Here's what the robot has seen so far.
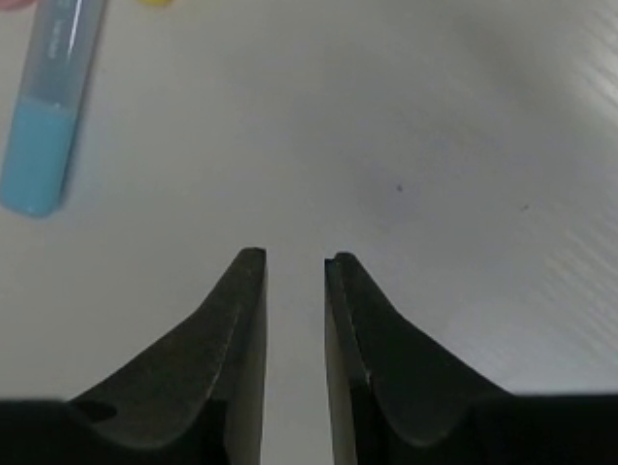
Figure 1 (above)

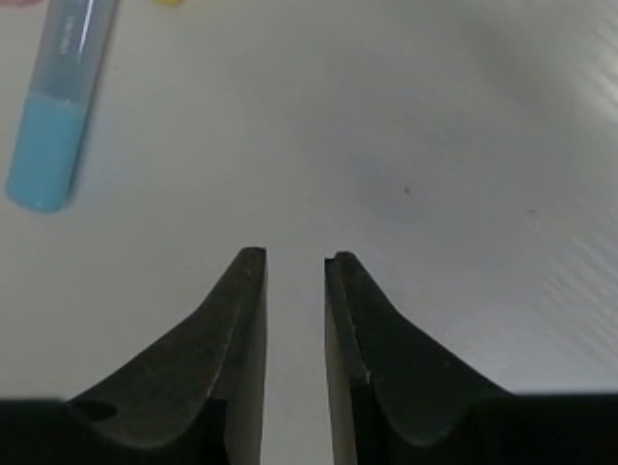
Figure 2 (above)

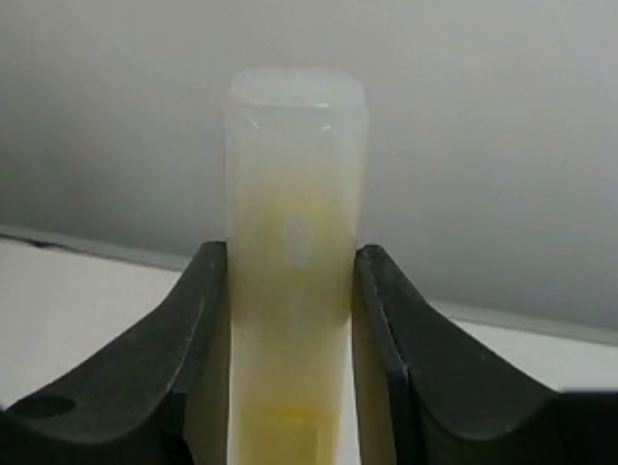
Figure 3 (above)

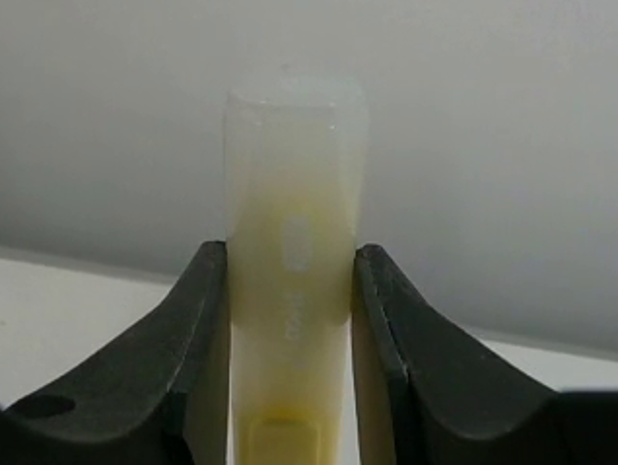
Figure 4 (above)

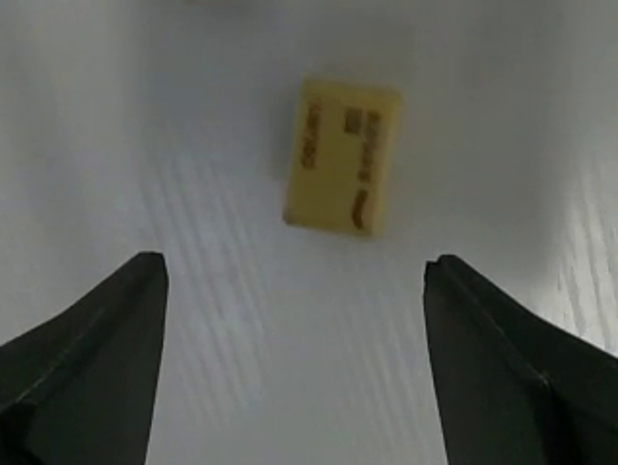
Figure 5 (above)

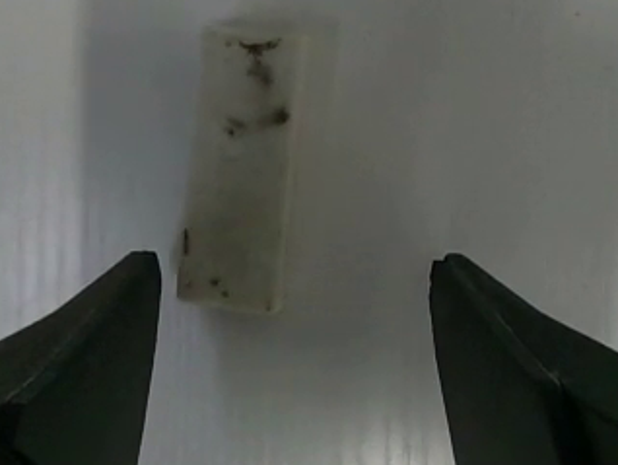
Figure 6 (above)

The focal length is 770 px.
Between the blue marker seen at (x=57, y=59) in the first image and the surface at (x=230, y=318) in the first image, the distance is 19.5 cm.
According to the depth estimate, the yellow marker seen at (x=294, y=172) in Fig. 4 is 12.1 cm from the camera.
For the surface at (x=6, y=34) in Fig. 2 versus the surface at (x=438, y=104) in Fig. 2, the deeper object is the surface at (x=6, y=34) in Fig. 2.
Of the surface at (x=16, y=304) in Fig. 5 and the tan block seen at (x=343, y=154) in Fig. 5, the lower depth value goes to the tan block seen at (x=343, y=154) in Fig. 5.
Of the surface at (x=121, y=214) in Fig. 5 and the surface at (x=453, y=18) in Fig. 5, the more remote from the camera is the surface at (x=121, y=214) in Fig. 5.
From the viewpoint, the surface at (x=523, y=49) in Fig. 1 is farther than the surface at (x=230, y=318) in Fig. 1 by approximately 12.5 cm.
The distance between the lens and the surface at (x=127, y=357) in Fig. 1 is 30.7 cm.
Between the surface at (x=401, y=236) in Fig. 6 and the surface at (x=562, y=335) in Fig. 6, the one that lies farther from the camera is the surface at (x=401, y=236) in Fig. 6.
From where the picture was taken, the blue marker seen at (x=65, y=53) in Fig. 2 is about 27.1 cm away.
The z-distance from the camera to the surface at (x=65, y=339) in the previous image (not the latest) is 10.0 cm.
